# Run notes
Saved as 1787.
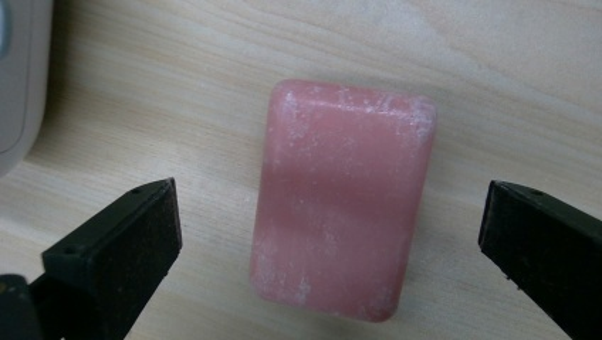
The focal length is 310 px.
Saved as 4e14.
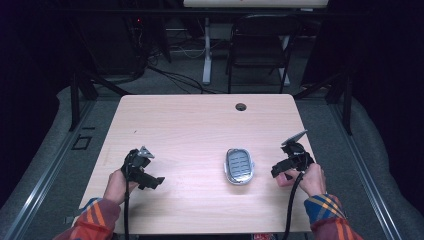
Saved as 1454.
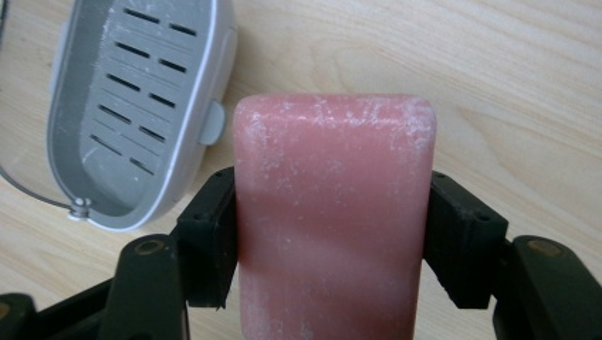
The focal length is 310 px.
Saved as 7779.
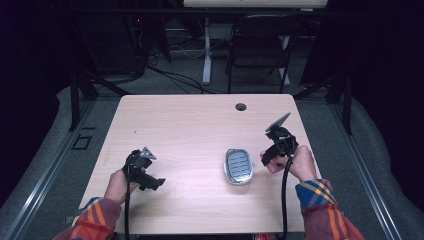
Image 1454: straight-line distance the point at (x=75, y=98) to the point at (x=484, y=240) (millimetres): 186
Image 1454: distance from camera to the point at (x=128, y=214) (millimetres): 133
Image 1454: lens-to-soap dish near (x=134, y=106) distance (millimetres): 148
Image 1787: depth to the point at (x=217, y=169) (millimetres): 134
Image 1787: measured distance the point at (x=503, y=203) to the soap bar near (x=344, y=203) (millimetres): 43
